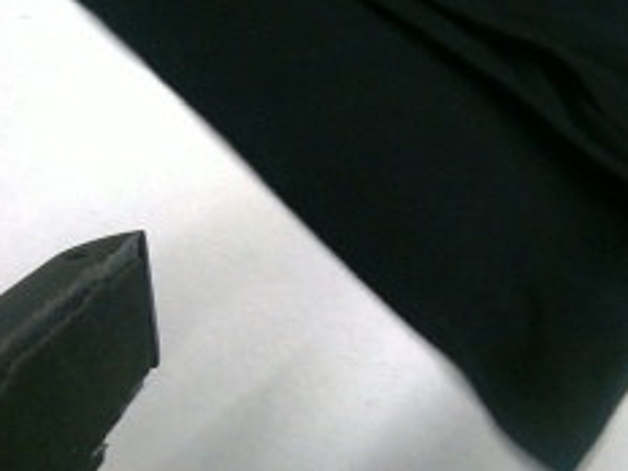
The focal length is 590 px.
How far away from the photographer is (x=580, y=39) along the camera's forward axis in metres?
0.201

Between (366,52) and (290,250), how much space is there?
76mm

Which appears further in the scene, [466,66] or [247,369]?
[466,66]

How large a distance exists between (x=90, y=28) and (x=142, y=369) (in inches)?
5.14

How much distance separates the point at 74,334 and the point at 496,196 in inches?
4.83

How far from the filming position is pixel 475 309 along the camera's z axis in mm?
143

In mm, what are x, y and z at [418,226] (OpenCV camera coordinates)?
(28, -3, 156)

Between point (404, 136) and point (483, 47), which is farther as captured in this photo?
point (483, 47)

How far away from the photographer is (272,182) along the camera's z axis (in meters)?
0.160

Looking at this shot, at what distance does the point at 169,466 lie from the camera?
123mm

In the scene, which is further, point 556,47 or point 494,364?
point 556,47

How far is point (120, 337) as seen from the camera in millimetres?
84

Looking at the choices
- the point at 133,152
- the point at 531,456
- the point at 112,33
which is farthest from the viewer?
the point at 112,33

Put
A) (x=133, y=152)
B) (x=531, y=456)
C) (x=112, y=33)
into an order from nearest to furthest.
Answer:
1. (x=531, y=456)
2. (x=133, y=152)
3. (x=112, y=33)

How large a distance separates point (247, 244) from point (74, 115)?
61 mm

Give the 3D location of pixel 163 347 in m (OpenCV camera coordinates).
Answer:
(-0.032, 0.024, 0.135)

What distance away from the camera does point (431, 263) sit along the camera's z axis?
0.492ft

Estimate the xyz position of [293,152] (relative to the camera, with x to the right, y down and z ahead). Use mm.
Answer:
(-5, -23, 164)

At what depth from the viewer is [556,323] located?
0.468ft

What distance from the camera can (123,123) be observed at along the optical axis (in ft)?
0.546

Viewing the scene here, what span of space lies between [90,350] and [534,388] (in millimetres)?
100

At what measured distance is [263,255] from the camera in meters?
0.149
